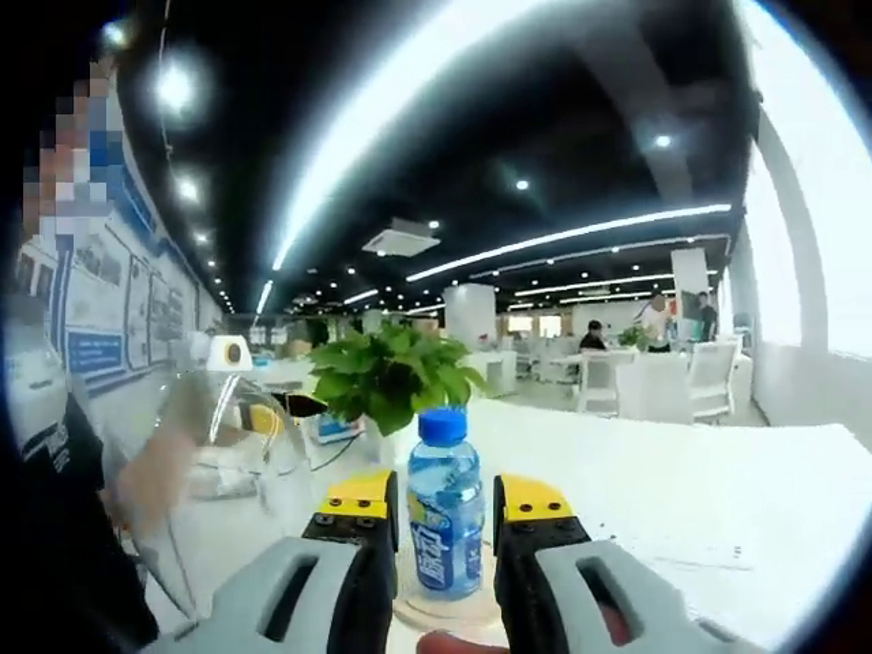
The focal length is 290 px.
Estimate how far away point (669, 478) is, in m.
0.379
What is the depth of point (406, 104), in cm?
173.5
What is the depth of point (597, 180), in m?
2.499
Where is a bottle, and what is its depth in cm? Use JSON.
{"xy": [446, 500], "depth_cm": 19.9}
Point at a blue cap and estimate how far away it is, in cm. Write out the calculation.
Location: (440, 428)
Endpoints: (418, 427), (465, 427)
Apparent size = 465 − 418 = 47 px
Actual size ≈ 3.6 cm
Depth = focal length × actual size ÷ apparent size = 290 × 3.6 ÷ 47 = 22.2 cm
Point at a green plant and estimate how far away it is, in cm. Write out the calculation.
Location: (388, 375)
Endpoints: (377, 333), (412, 419)
Apparent size = √((412 − 377)² + (419 − 333)²) = 93 px
Actual size ≈ 18.0 cm
Depth = focal length × actual size ÷ apparent size = 290 × 18.0 ÷ 93 = 56.1 cm
